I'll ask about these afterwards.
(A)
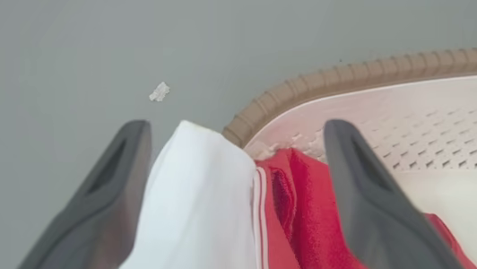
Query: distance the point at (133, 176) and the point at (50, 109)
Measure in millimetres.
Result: About 234 millimeters, straight-line.
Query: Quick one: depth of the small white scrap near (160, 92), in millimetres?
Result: Estimated at 306 millimeters.
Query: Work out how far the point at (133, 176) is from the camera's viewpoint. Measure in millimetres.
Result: The depth is 89 millimeters.
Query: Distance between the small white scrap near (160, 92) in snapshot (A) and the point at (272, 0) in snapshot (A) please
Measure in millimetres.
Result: That's roughly 112 millimeters.
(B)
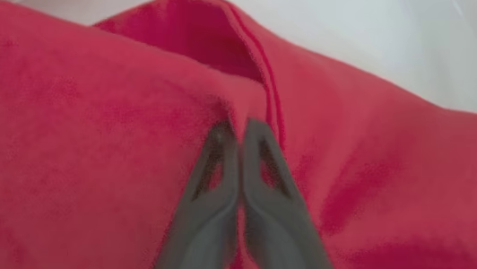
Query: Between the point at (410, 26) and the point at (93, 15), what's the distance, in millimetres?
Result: About 105 millimeters, straight-line.
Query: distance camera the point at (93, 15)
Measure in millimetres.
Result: It's 127 millimeters away.
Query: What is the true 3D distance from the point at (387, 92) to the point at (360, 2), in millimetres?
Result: Just about 36 millimeters.
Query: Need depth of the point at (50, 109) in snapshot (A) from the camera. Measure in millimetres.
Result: I'd say 296 millimeters.
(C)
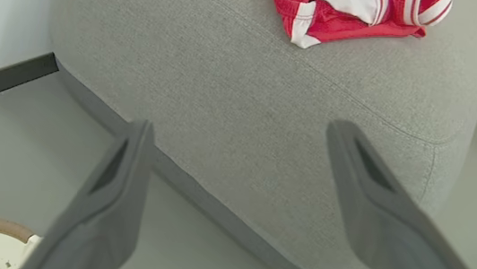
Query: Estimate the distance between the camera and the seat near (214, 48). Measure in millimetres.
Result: That's 468 millimeters.
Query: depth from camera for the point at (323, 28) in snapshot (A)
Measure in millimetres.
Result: Depth: 330 millimeters.
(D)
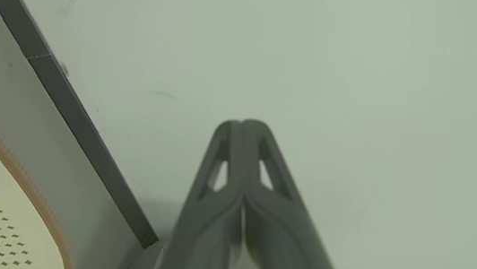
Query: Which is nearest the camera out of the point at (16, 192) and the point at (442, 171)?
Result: The point at (16, 192), I think.
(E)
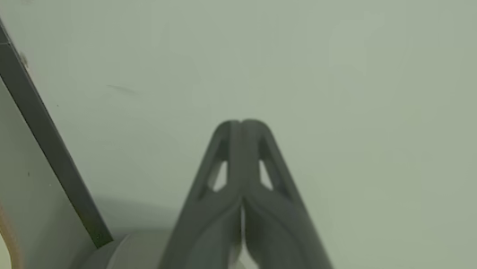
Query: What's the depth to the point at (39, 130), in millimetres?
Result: That's 715 millimeters.
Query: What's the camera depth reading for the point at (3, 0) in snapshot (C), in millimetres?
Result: I'd estimate 562 millimeters.
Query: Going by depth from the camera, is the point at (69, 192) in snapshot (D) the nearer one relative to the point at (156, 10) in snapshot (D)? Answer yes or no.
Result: no
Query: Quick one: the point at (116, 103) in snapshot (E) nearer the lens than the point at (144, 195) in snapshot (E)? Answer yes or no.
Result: yes
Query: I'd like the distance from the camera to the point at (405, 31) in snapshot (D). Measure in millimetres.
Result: Around 521 millimeters.
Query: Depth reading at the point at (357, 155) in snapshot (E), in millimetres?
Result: The camera is 670 millimeters from the point at (357, 155) in snapshot (E).
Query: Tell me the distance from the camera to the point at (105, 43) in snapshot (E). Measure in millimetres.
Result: About 593 millimeters from the camera.
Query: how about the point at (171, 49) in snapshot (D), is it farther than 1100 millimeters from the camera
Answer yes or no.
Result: no
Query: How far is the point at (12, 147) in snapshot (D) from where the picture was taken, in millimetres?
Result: It's 604 millimeters away.
